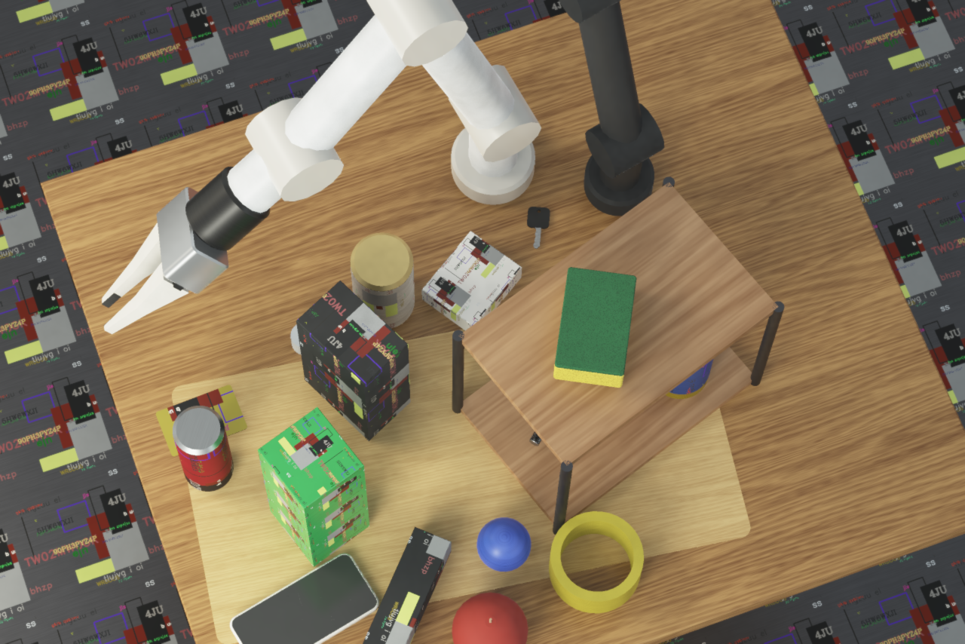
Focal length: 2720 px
In the actual world, the sponge at column 595, row 327 is how far from the box at column 354, row 360?
1. 0.12 metres 2. 0.25 metres 3. 1.04 metres 4. 0.51 metres
-> 2.
What distance is the box at column 354, row 360 from the camera at?
1. 2.75 metres 2. 19.59 metres 3. 10.18 metres 4. 5.29 metres
-> 1.
I need to know which is nearer the camera, the sponge at column 595, row 327 or pixel column 178, row 621.
1. pixel column 178, row 621 2. the sponge at column 595, row 327
-> 2.
Estimate the camera's range to the key at column 538, row 222.
1. 3.00 metres 2. 0.38 metres 3. 0.75 metres 4. 1.50 metres
-> 1.
At what distance from the camera does pixel column 138, row 255 appear?
1. 1.91 metres 2. 6.11 metres 3. 2.82 metres 4. 4.15 metres
-> 3.
From where this photo was taken, how far away is pixel column 546, row 299?
1. 2.73 metres 2. 1.18 metres 3. 4.14 metres 4. 1.80 metres
-> 1.
distance pixel column 595, row 74 and the key at column 538, row 222
1. 0.25 metres 2. 0.48 metres
-> 1.
Length of the straight line joining pixel column 546, row 299 and pixel column 353, row 421?
1. 0.15 metres 2. 0.29 metres 3. 0.56 metres
-> 2.
